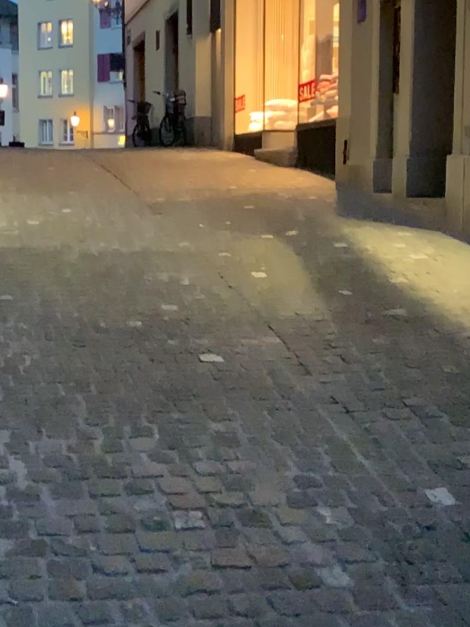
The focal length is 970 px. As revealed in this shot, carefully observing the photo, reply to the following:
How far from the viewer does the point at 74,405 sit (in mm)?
3570

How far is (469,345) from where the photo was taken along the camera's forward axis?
179 inches

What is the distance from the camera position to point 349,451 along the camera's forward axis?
3.37m

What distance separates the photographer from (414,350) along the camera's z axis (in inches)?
176

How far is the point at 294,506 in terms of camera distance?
294 cm

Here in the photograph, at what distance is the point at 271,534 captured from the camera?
9.07 feet

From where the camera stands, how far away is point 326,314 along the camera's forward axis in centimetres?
498

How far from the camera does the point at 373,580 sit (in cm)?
258

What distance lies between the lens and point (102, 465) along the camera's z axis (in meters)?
3.10
